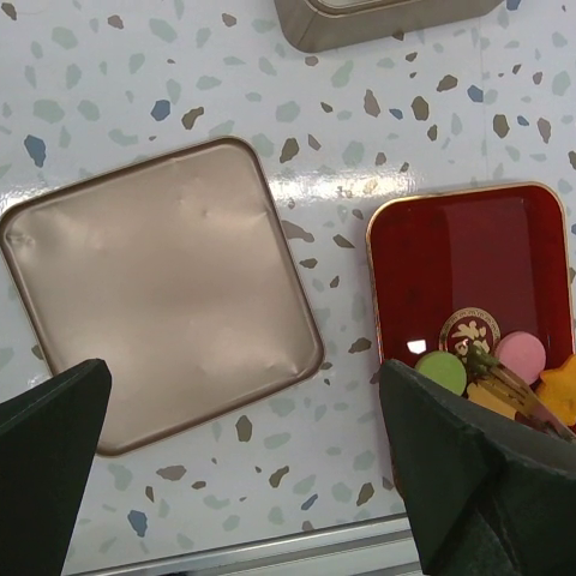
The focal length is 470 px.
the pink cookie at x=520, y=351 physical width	0.042m
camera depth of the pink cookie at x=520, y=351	0.377m
